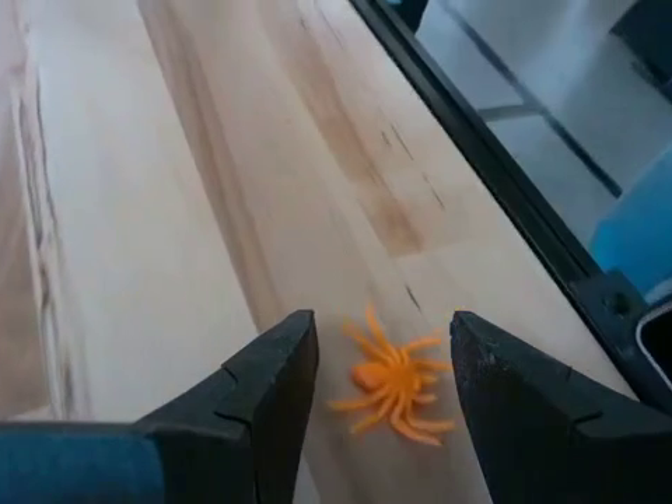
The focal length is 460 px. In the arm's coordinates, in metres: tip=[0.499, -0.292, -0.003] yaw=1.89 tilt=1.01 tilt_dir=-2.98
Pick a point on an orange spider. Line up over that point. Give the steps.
Orange spider: at (388, 392)
Spot straight below the gripper: (383, 340)
Error right in the image ~ 0.001 m
Error up in the image ~ -0.013 m
Image right, in the arm's axes = (cos(yaw), sin(yaw)) = (cos(1.89), sin(1.89)) = (-0.314, 0.949)
Image up, in the arm's axes = (-sin(yaw), cos(yaw)) = (-0.949, -0.314)
Move = error right * image right + error up * image up = 0.001 * (-0.314, 0.949) + (-0.013) * (-0.949, -0.314) = (0.012, 0.005) m
New position = tip + move = (0.499, -0.292) + (0.012, 0.005) = (0.511, -0.287) m
Distance to move = sqrt(0.012**2 + 0.005**2) = 0.013 m
Lined up already (within 0.02 m)? 0.013 < 0.02, so yes
